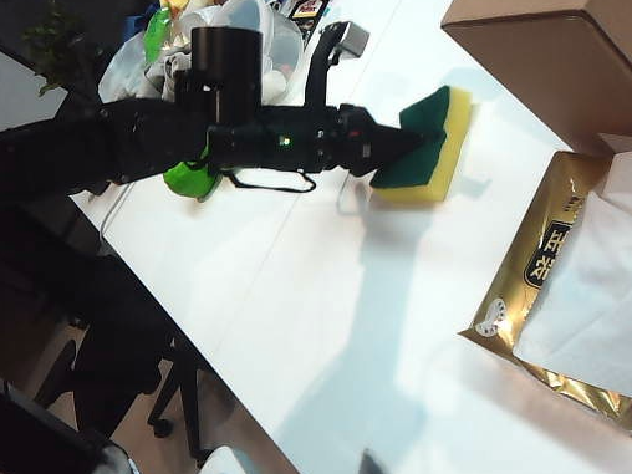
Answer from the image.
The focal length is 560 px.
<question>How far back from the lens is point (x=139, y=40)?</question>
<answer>139.1 centimeters</answer>
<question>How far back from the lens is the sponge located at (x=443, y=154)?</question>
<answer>49.5 centimeters</answer>
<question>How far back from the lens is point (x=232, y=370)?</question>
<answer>63.7 centimeters</answer>
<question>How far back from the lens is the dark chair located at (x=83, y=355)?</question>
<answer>176.5 centimeters</answer>
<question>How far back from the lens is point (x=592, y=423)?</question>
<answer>33.1 centimeters</answer>
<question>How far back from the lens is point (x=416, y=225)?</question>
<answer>50.9 centimeters</answer>
